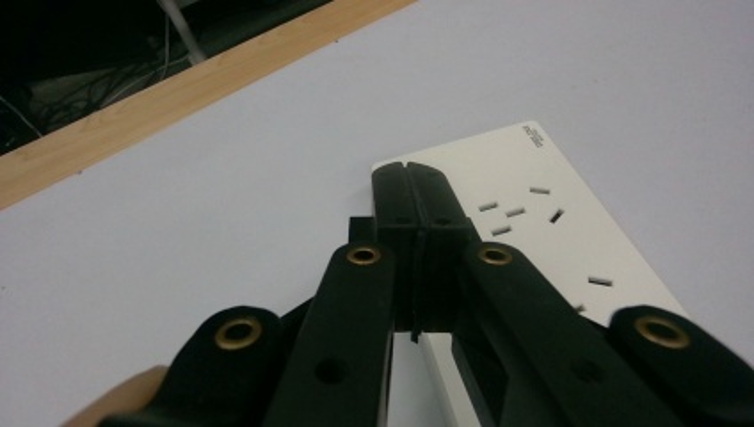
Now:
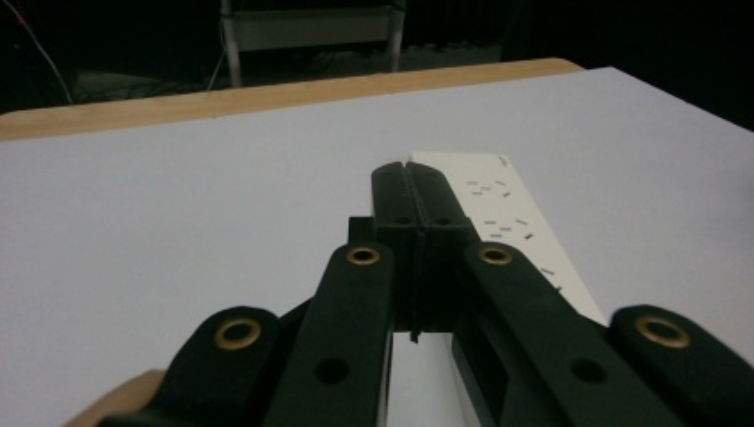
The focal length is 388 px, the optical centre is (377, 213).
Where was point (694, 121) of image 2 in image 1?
out of view
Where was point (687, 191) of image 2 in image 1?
out of view
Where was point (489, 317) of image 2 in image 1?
on the gripper
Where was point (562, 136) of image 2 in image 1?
[612, 33]
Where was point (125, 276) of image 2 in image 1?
out of view
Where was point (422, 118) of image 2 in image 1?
[387, 71]
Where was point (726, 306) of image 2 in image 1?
out of view
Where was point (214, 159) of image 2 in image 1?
[86, 252]
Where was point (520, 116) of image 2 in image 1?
[536, 18]
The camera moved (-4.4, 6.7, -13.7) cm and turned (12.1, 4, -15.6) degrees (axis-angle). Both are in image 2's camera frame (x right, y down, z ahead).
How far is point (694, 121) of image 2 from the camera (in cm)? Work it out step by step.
Match in image 1: out of view, so can't triangulate
Depth by eye ≈ 49.9 cm
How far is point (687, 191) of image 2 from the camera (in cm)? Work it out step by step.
Match in image 1: out of view, so can't triangulate
Depth by eye ≈ 37.3 cm
